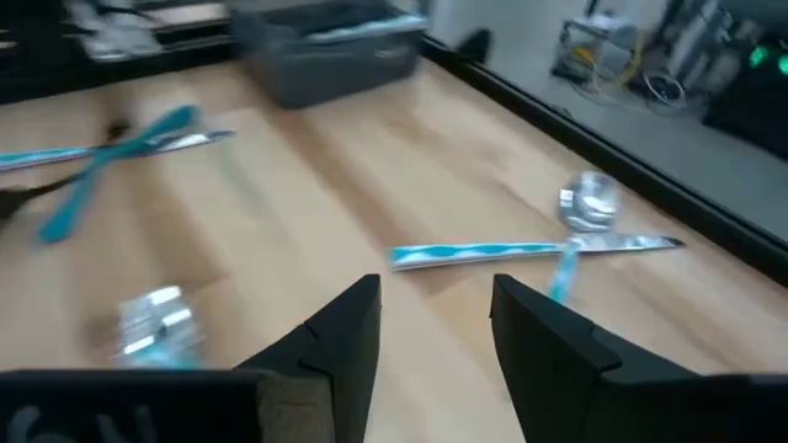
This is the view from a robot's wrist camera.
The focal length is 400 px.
1. Which side of the teal-and-white patterned handle at pixel (422, 256), left or right from the camera's view, is nearer to the spoon at pixel (589, 195) for a hand to reach in?
1: right 2: left
1
2. Suppose the plain teal handle at pixel (58, 227) and a cup placed at the exact middle of the image trade positions. Which way does the cup travel, right or left?
1: left 2: right
1
3. Claim one: the plain teal handle at pixel (58, 227) sits left of the spoon at pixel (589, 195). Claim two: the plain teal handle at pixel (58, 227) sits right of the spoon at pixel (589, 195). Which claim is false, the first claim or the second claim?
1: the first claim 2: the second claim
2
